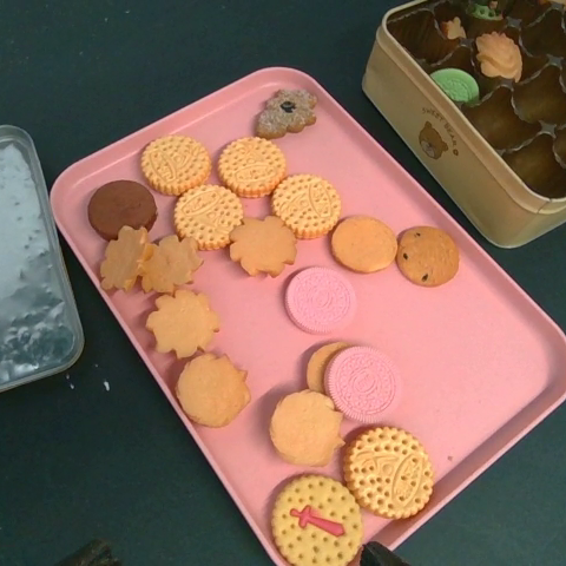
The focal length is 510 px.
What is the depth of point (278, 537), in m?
0.263
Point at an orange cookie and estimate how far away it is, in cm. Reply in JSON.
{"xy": [251, 159], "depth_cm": 35.7}
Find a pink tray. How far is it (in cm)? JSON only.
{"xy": [476, 347], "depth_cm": 31.5}
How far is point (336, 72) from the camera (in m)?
0.409
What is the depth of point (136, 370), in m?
0.307
